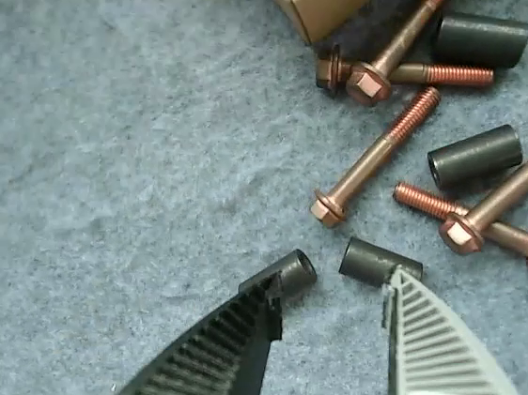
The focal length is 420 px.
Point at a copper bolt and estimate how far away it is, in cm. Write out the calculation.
Location: (329, 210)
Edges: (318, 218), (422, 91)
Size in the image = √((422 - 318)² + (218 - 91)²) = 164 px
Physical size ≈ 7.1 cm
Depth = focal length · physical size / size in the image = 420 · 7.1 / 164 = 18.2 cm
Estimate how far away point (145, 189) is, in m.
0.21
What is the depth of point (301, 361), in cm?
21.1
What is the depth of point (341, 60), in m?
0.18
